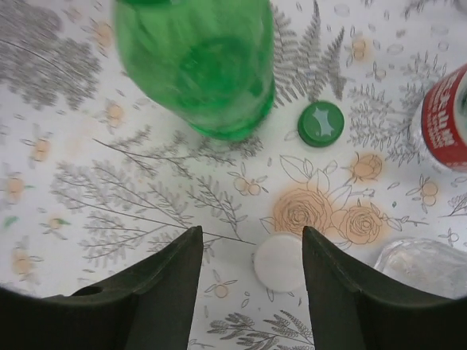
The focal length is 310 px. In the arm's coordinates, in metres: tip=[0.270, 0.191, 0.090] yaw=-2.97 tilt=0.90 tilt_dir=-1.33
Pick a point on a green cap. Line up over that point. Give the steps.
Green cap: at (321, 125)
Spot straight below the gripper: (261, 224)
Error right in the image ≈ 0.040 m
Error up in the image ≈ 0.066 m
Image right, in the arm's axes = (cos(yaw), sin(yaw)) = (cos(-2.97), sin(-2.97)) = (-0.985, -0.171)
Image up, in the arm's axes = (-sin(yaw), cos(yaw)) = (0.171, -0.985)
Move = error right × image right + error up × image up = 0.040 × (-0.985, -0.171) + 0.066 × (0.171, -0.985) = (-0.028, -0.072) m
Goal = tip + move = (0.270, 0.191) + (-0.028, -0.072) = (0.242, 0.119) m
Distance to move = √((-0.028)² + (-0.072)²) = 0.077 m
Lined up before moving (within 0.02 m)? 0.077 ≥ 0.02, so no
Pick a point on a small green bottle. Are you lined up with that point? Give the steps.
Small green bottle: at (196, 55)
Spot straight below the gripper: (261, 224)
Error right in the image ≈ -0.013 m
Error up in the image ≈ 0.062 m
Image right, in the arm's axes = (cos(yaw), sin(yaw)) = (cos(-2.97), sin(-2.97)) = (-0.985, -0.171)
Image up, in the arm's axes = (-sin(yaw), cos(yaw)) = (0.171, -0.985)
Move = error right × image right + error up × image up = -0.013 × (-0.985, -0.171) + 0.062 × (0.171, -0.985) = (0.023, -0.059) m
Goal = tip + move = (0.270, 0.191) + (0.023, -0.059) = (0.293, 0.132) m
Distance to move = √(0.023² + (-0.059)²) = 0.063 m
Lined up (within 0.02 m)? 0.063 ≥ 0.02, so no
